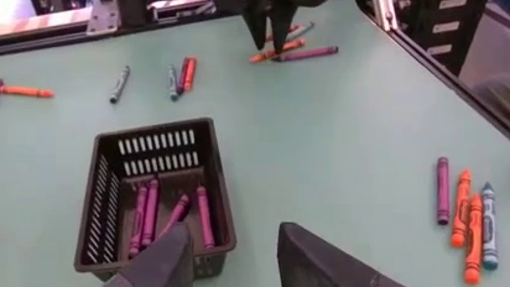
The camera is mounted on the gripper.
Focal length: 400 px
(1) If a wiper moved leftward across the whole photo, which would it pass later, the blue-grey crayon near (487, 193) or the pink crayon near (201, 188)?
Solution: the pink crayon
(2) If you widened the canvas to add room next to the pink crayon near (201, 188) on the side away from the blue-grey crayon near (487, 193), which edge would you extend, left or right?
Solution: left
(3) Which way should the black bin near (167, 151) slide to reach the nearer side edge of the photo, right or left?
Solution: left
